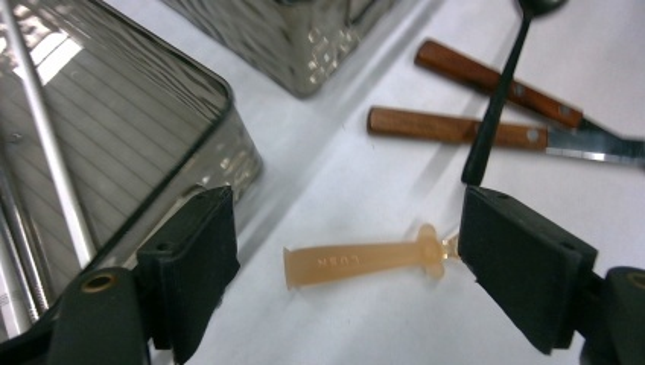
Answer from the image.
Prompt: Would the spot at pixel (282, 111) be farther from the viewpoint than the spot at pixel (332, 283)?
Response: yep

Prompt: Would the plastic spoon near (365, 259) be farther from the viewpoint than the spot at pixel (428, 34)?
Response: nope

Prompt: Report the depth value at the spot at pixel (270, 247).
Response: It's 17.5 centimetres away.

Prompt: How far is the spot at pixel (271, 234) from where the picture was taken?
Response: The camera is 17.7 centimetres from the spot at pixel (271, 234).

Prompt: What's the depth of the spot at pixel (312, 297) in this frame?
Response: Roughly 16.8 centimetres from the viewpoint.

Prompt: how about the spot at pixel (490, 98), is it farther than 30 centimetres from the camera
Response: nope

